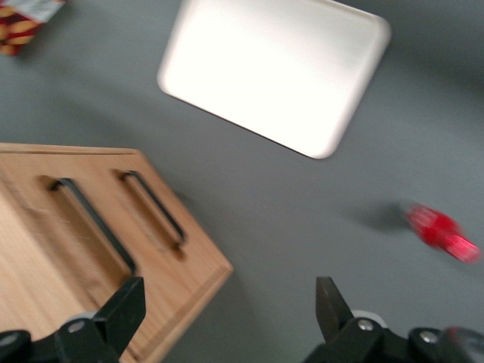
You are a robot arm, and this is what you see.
Q1. Can you confirm the red bottle at x=435, y=228 lies to the right of the end effector? True or false?
A1. true

Q2. Which way and how far, horizontally and vertically, to line the fingers up with the handle at x=63, y=181? Answer in a sentence.
A2. Lining the jaws up with the handle at x=63, y=181 requires a translation of 0.235m left and 0.023m up.

Q3. Please estimate how far the handle at x=63, y=181 lies ahead of the gripper tips along its pointing axis. Answer in a sentence.
A3. The forward distance from the fingertips along the tool axis to the handle at x=63, y=181 is 0.235m.

